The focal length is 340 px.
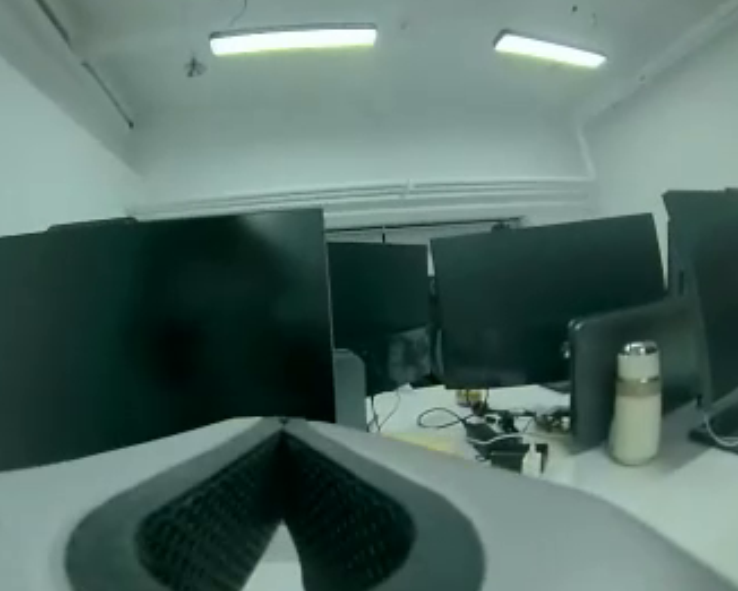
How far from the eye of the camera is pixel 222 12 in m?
1.967

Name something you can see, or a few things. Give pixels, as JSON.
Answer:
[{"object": "pale bottle", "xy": [637, 404]}]

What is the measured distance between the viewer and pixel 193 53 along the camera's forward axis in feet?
7.364

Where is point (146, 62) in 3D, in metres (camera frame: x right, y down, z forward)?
(-1.890, -2.071, 2.177)

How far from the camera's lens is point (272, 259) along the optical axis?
1.066 feet

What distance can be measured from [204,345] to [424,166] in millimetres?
3340

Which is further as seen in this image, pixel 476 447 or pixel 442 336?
pixel 442 336

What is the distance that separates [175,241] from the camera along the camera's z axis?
30.8 cm

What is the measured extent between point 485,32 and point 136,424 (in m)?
3.676

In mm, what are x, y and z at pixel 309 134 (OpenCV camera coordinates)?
(-542, -1573, 3093)

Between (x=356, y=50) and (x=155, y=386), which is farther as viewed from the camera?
(x=356, y=50)

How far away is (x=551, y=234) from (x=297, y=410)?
0.752 meters

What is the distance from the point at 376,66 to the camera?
290.4 cm

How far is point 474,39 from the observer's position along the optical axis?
2.705m

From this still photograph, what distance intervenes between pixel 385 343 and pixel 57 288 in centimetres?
69.6

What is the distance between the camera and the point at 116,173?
234.2 centimetres

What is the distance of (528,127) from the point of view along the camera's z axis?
3564 mm

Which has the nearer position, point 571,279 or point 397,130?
point 571,279
